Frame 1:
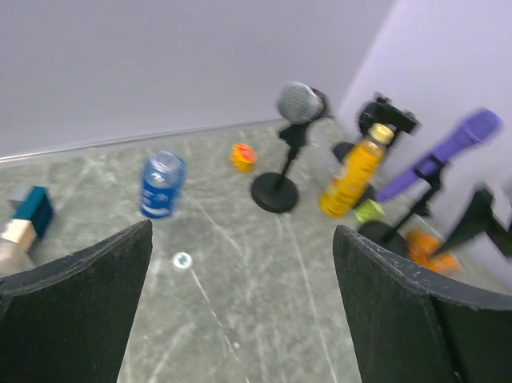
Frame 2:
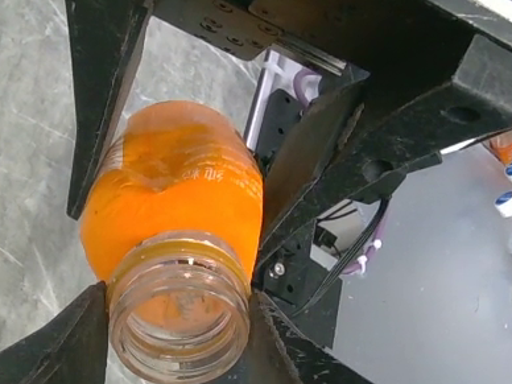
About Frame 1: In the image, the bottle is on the right.
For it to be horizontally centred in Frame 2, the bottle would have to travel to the right.
